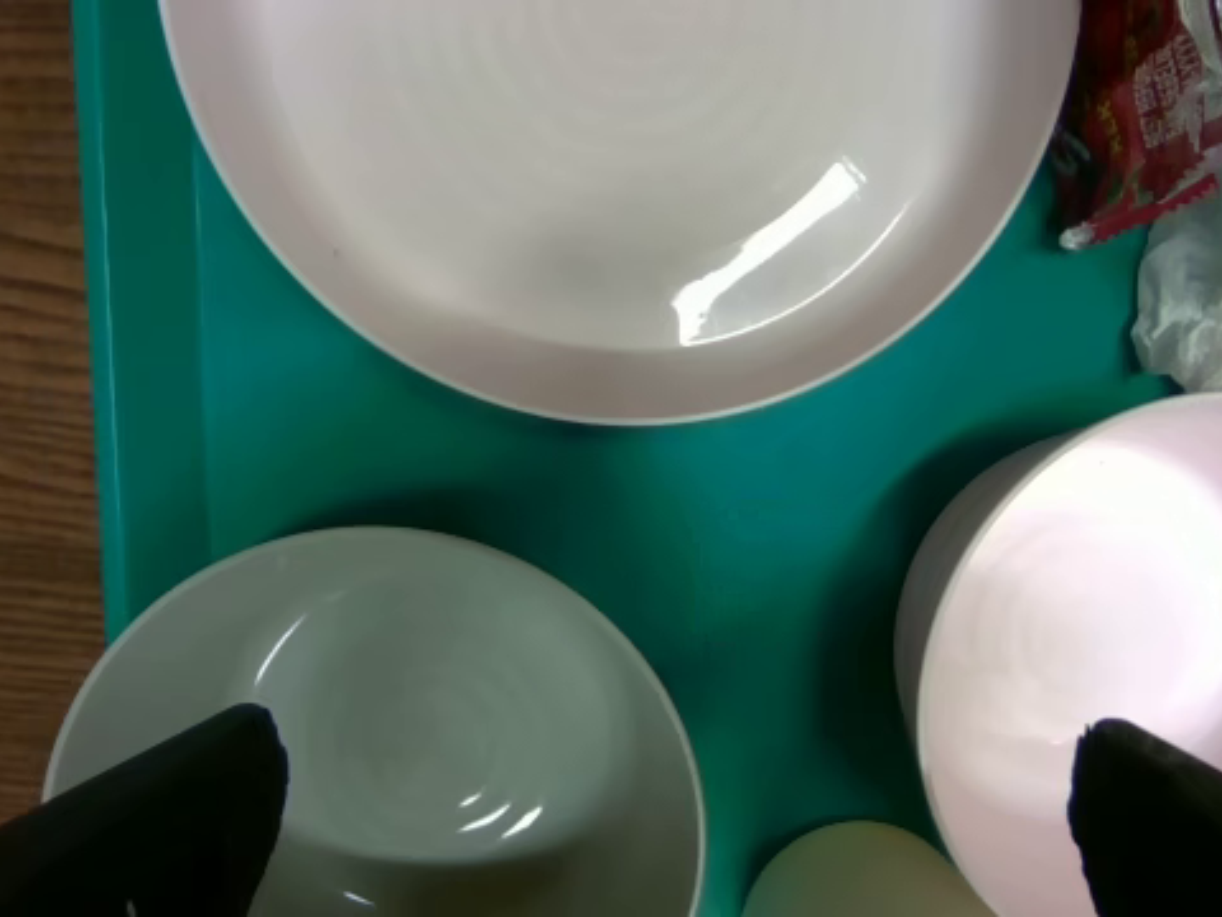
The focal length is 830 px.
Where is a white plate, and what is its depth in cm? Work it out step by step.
Position in the image: (632, 205)
Edges: (245, 211), (1011, 211)
Apparent span = 1011 − 245 = 766 px
Actual span ≈ 15.7 cm
Depth = focal length × actual span / apparent span = 830 × 15.7 / 766 = 17.0 cm
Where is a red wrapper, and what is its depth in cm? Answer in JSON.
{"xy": [1157, 103], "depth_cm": 15.6}
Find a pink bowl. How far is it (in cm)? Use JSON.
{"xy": [1197, 574], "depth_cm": 20.5}
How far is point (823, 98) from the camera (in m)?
0.186
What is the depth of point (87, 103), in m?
0.165
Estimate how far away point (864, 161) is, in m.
0.188
